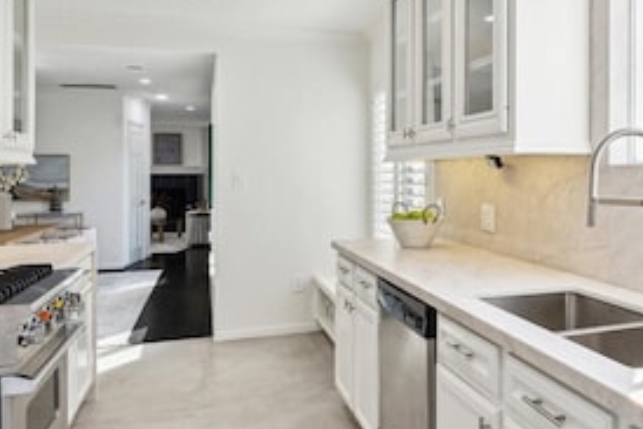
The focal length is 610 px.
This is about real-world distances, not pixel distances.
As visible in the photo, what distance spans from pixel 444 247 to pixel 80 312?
1812 millimetres

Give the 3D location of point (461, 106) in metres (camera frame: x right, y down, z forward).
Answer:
(0.59, -0.45, 2.45)

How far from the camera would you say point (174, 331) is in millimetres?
5473

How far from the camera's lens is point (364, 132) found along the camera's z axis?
5231 mm

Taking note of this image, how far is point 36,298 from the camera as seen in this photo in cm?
223

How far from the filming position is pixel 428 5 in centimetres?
283

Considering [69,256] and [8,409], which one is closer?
[8,409]

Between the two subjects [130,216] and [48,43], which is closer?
[48,43]

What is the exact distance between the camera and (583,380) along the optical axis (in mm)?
1110

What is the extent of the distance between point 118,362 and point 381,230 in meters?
2.14

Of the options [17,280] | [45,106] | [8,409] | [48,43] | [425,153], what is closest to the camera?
[8,409]

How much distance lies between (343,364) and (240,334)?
75.5 inches

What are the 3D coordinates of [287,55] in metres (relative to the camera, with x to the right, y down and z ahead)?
(-0.22, -1.31, 5.10)

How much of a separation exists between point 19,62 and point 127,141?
5.45m

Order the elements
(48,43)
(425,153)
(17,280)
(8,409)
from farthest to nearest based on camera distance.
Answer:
(48,43) → (425,153) → (17,280) → (8,409)

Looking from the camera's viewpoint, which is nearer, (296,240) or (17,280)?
(17,280)

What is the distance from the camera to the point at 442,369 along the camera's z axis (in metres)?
1.88

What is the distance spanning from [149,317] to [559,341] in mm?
5160

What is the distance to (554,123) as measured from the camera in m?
2.04

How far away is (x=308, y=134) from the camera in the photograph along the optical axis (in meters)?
5.15

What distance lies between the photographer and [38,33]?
4.86 meters

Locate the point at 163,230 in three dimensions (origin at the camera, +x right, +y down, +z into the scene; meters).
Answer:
(-2.91, 0.30, 12.72)

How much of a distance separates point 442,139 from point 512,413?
58.2 inches
